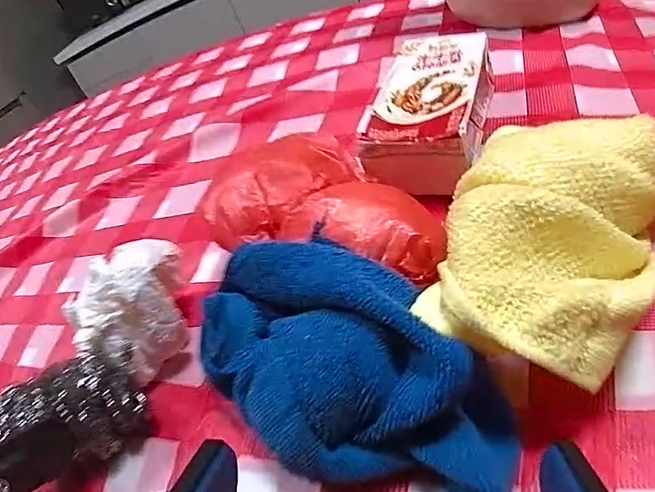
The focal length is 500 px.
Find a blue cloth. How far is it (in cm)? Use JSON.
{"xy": [346, 365], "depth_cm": 13.5}
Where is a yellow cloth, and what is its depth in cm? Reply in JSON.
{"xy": [559, 244], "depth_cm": 13.9}
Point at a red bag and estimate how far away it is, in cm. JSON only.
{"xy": [325, 208], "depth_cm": 16.7}
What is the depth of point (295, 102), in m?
0.316
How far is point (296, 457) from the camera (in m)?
0.135
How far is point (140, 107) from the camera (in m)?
0.440
